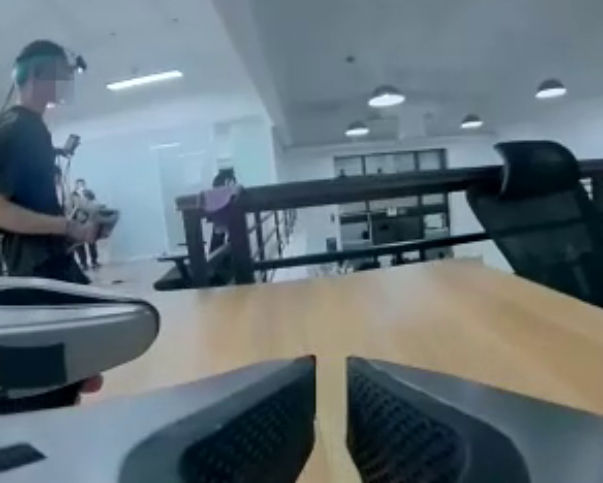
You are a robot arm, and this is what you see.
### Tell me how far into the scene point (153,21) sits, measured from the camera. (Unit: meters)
about 3.46 m

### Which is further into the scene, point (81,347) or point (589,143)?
point (589,143)

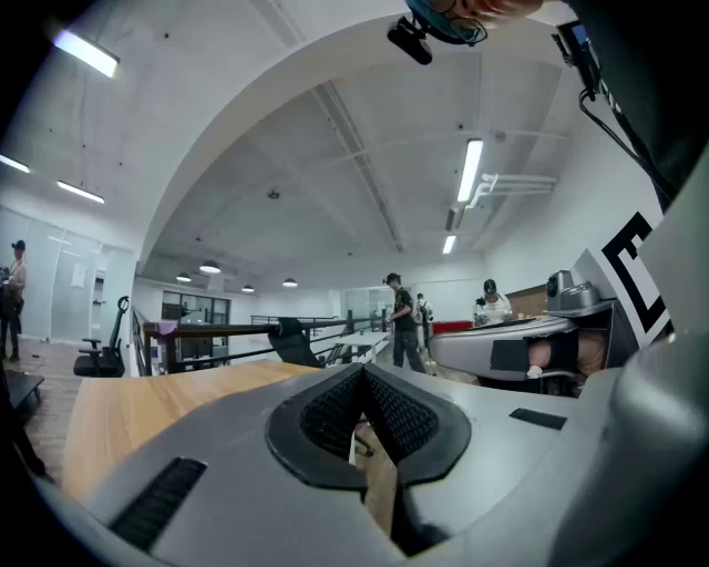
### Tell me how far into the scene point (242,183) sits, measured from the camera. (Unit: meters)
about 2.50 m

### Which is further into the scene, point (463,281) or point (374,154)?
point (463,281)

